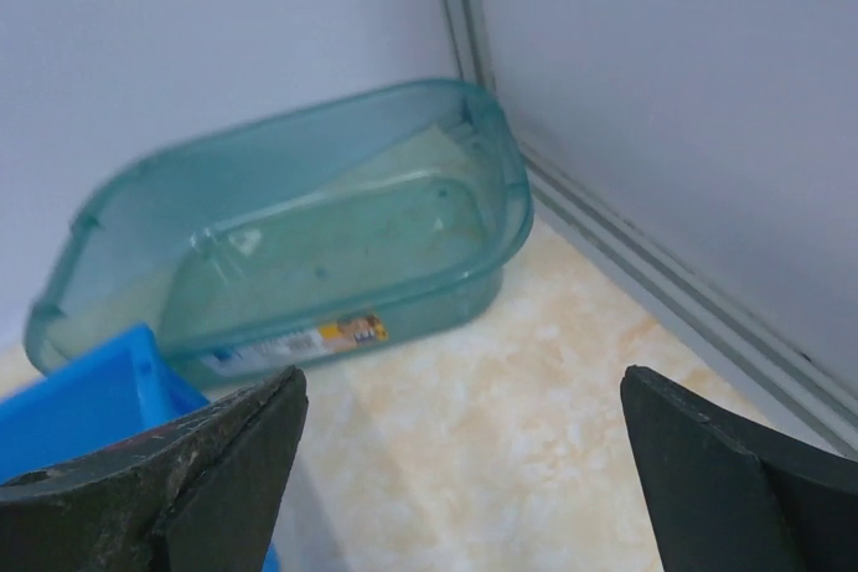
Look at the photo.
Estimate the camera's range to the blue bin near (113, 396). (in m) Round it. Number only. 0.32
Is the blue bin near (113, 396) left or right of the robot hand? left
